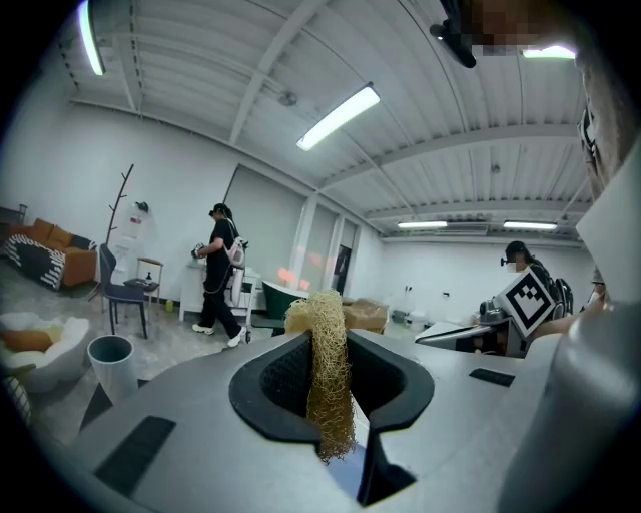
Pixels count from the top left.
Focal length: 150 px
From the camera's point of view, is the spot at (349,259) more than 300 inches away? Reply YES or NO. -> NO
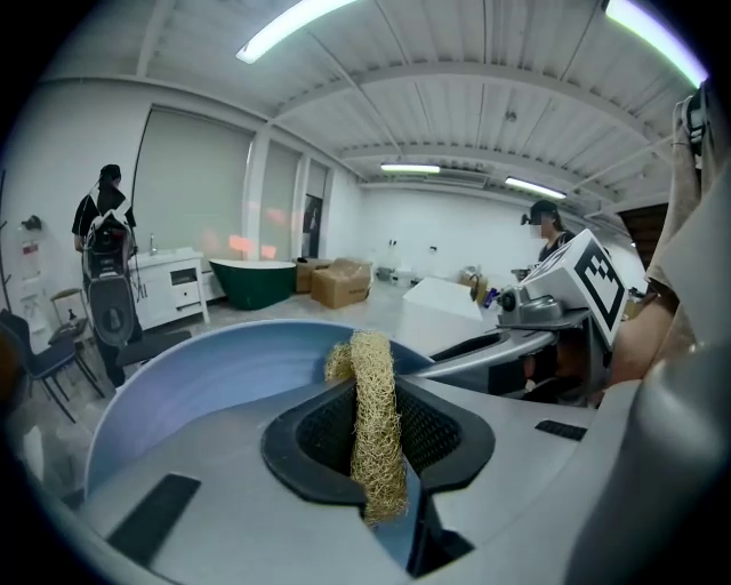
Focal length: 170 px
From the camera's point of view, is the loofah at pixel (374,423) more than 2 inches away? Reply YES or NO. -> YES
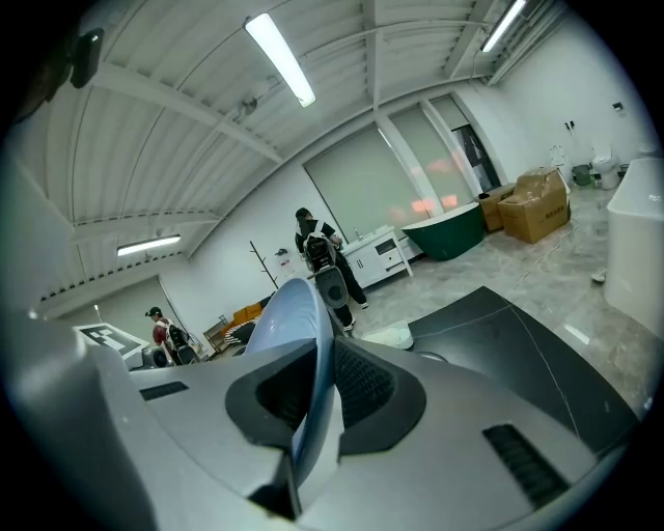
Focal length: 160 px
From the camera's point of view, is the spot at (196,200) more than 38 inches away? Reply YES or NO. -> YES
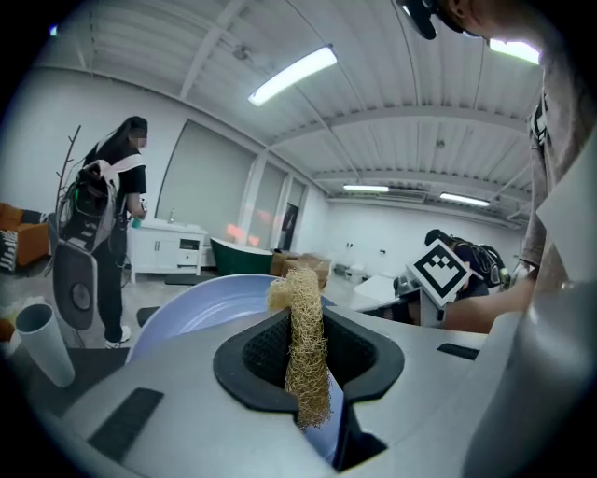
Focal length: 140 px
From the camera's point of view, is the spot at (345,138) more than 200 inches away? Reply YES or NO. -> NO
